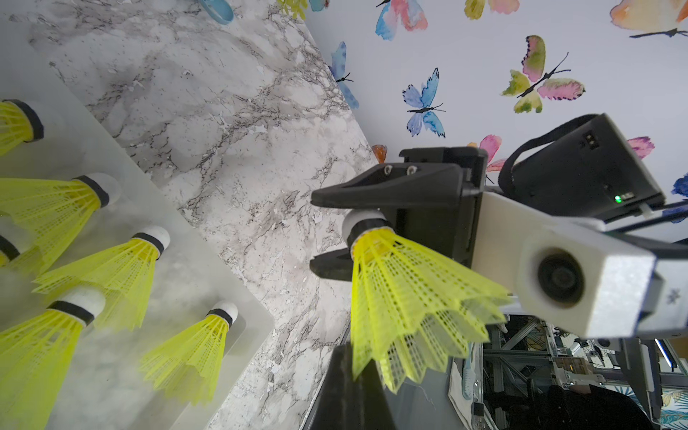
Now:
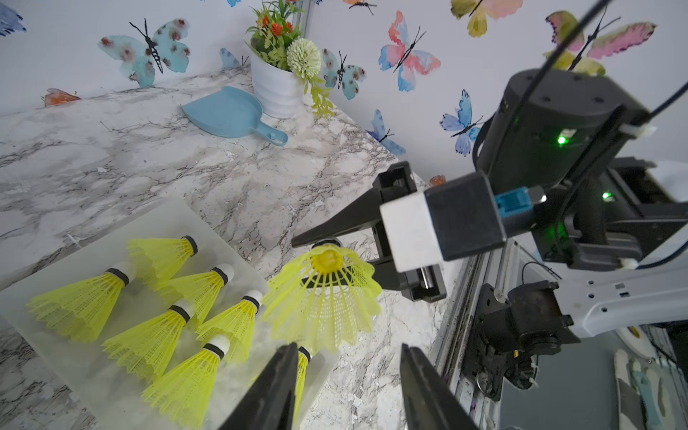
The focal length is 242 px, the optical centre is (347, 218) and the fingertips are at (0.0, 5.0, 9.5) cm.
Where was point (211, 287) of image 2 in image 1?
[77, 211]
